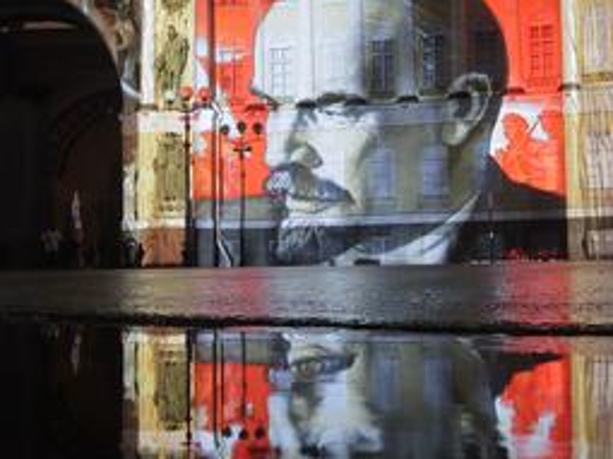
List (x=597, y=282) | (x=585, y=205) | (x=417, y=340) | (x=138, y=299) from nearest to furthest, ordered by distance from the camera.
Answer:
(x=417, y=340) < (x=138, y=299) < (x=597, y=282) < (x=585, y=205)

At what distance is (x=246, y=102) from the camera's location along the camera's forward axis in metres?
23.4

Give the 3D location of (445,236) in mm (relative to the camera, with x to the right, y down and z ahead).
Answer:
(2723, 133, 22473)

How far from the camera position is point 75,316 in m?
3.98

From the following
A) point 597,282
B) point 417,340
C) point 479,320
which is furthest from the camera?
point 597,282

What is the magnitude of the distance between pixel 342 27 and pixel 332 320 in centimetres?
2045

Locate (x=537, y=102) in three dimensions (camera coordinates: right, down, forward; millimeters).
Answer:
(4483, -2501, 22346)

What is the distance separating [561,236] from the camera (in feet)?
72.0

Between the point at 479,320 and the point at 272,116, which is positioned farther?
the point at 272,116

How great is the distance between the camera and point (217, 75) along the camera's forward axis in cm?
2360

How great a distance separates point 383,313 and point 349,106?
766 inches

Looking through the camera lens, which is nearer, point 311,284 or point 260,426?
point 260,426

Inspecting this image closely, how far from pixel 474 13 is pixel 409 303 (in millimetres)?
19037

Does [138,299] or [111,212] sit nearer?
[138,299]

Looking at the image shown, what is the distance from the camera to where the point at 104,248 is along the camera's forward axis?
3465cm

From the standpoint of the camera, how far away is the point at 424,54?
2288 cm

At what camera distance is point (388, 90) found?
75.4 ft

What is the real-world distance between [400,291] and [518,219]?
658 inches

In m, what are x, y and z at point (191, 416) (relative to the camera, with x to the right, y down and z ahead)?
(-0.14, 0.23, 1.39)

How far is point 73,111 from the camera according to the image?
107ft

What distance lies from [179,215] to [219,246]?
106 cm

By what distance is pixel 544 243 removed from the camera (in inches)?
867

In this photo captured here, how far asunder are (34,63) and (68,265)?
7.78 meters
